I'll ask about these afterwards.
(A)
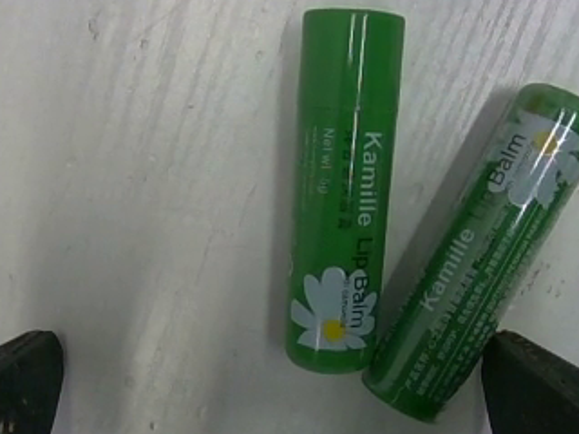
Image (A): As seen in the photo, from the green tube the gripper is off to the left.
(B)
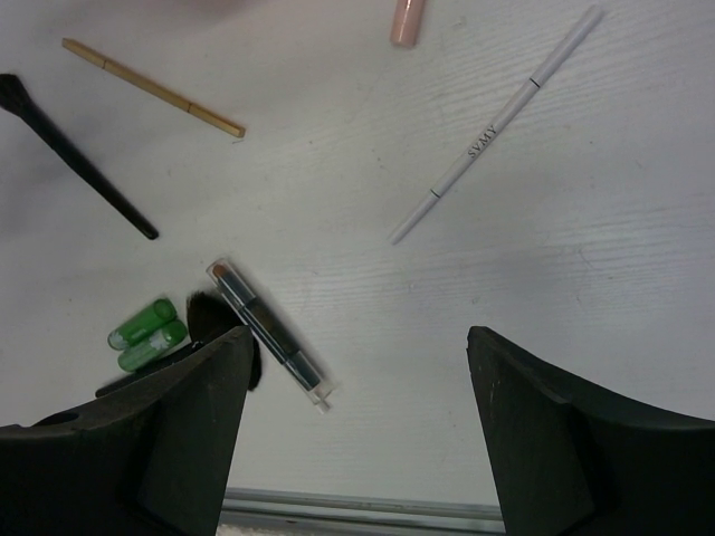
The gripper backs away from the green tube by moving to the right.
